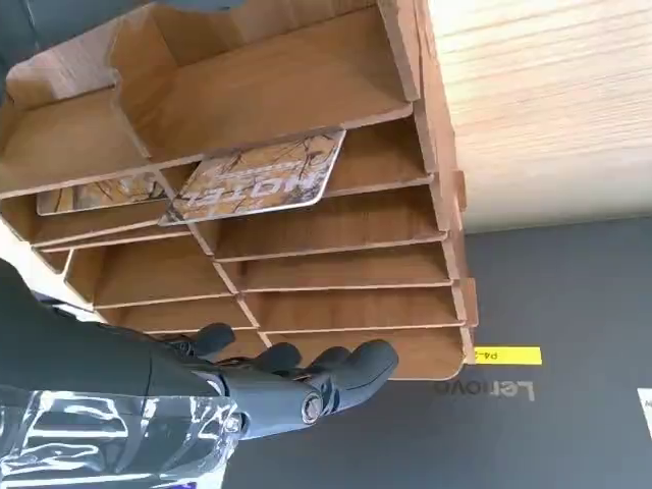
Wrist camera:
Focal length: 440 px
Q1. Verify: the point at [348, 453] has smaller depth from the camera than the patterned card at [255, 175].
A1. No

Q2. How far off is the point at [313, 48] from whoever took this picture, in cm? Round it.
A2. 16 cm

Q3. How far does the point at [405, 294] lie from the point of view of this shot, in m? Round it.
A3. 0.21 m

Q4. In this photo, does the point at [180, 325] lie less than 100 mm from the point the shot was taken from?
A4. No

